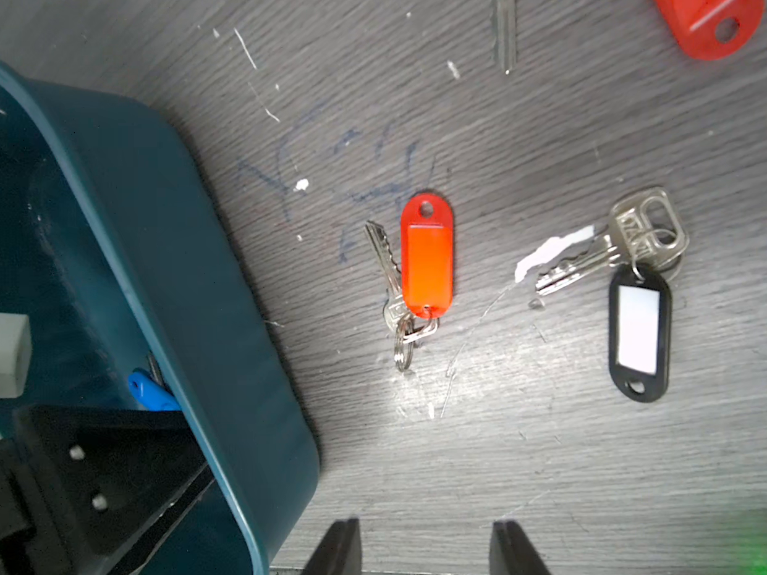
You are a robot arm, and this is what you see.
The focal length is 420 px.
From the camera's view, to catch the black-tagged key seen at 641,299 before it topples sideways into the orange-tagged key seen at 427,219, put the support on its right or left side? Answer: left
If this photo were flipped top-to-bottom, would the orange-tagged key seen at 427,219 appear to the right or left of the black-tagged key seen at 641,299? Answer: left
